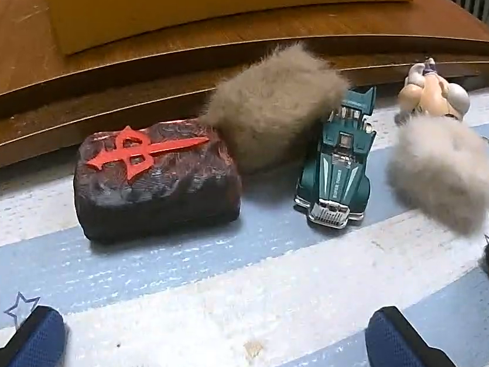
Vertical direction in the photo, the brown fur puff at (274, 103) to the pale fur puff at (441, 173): down.
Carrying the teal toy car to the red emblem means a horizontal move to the left in the frame.
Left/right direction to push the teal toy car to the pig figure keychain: right.
